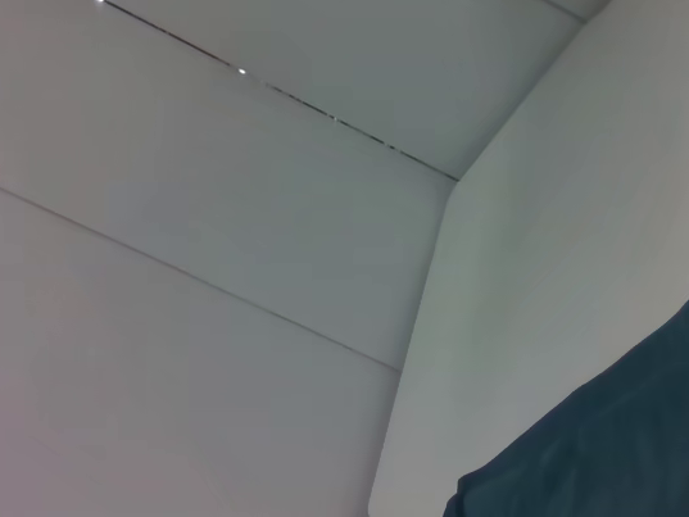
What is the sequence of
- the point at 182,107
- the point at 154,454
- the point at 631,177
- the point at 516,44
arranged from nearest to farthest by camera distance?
1. the point at 631,177
2. the point at 154,454
3. the point at 516,44
4. the point at 182,107

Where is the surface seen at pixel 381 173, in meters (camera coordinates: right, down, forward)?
(0.062, -0.140, 1.281)

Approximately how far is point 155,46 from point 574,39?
645 mm

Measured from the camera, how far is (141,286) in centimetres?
105.8

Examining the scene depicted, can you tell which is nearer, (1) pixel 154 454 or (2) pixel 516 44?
(1) pixel 154 454

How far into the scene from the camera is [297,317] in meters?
1.11

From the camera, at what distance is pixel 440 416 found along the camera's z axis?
2.884ft

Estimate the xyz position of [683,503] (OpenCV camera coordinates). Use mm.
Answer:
(187, 136, 433)

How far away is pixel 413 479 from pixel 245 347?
0.31 metres

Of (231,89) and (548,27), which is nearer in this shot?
(548,27)

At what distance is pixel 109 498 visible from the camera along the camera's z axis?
3.006 ft

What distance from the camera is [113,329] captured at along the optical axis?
101.8 centimetres

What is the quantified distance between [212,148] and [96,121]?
169 millimetres

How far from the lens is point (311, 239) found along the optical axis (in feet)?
3.86

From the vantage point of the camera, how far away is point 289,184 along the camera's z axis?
121.1cm

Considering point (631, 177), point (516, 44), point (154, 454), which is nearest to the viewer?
point (631, 177)

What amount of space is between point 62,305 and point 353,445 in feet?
1.38

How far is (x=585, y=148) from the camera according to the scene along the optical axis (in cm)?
81.6

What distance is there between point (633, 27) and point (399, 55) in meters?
0.39

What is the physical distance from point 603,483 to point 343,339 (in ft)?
2.05

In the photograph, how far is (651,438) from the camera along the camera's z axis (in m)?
0.49

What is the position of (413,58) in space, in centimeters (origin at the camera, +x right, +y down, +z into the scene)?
(10.3, -29.8, 115.1)
